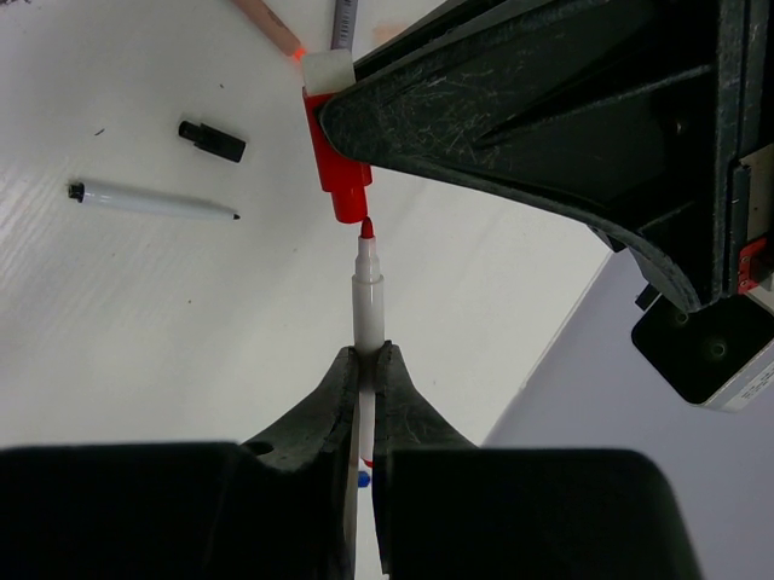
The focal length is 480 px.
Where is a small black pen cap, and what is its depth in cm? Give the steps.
Position in the image: (211, 139)
Edges: (179, 127), (242, 153)
Size in the image = √((242 - 179)² + (153 - 127)²) = 68 px
Actual size ≈ 3.5 cm
Depth = focal length × actual size / size in the image = 480 × 3.5 / 68 = 24.7 cm
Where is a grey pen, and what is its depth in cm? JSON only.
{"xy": [345, 18], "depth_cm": 27.6}
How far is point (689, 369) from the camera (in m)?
0.169
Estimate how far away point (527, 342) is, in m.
0.611
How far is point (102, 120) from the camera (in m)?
0.226
